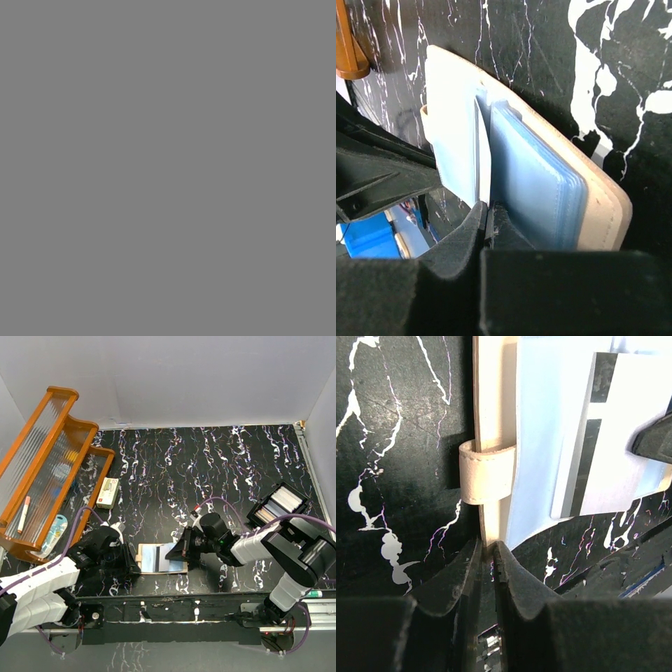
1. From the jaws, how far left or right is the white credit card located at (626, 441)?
right: 7.7 centimeters
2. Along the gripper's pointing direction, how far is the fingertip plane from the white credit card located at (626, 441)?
5.2 centimeters
